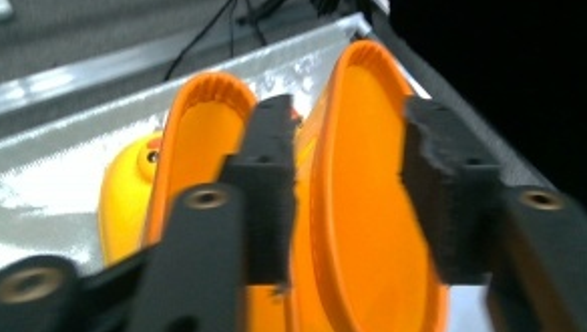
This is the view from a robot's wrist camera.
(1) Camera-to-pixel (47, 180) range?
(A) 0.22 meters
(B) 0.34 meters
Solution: B
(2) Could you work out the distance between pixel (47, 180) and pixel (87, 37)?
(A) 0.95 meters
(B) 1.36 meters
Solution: B
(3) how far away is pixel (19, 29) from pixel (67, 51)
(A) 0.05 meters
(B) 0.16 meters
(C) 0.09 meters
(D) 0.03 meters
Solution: B
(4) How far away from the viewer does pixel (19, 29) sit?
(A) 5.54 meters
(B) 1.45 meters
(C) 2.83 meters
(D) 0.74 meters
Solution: B
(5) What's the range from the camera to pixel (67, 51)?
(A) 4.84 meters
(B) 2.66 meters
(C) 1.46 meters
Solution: C
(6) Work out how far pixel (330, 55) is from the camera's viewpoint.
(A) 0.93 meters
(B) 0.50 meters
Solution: B
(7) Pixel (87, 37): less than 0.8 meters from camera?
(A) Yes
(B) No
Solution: B
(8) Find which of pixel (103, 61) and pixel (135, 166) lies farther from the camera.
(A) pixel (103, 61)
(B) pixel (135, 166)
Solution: A
